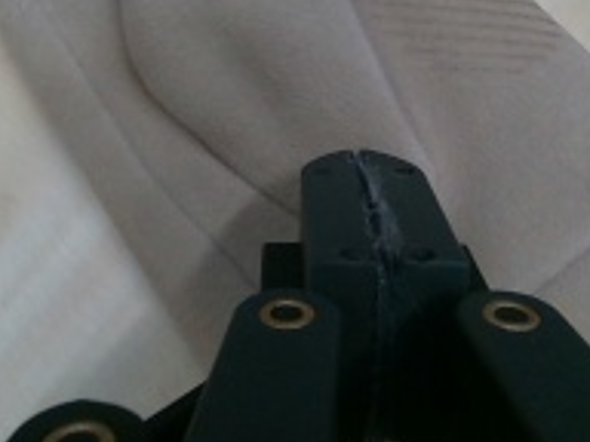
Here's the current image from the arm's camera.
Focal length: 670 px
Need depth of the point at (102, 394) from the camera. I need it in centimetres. Estimated at 11.0 centimetres.
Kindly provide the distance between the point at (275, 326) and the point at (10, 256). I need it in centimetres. It's about 6.4 centimetres.
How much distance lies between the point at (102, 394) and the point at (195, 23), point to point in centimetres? Looks like 6.1 centimetres.
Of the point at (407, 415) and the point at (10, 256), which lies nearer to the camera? The point at (407, 415) is nearer.
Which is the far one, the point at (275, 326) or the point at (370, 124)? The point at (370, 124) sits farther back.
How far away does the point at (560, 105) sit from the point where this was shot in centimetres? 10.5 centimetres or so.
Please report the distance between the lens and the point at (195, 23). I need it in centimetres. Looks like 10.4 centimetres.
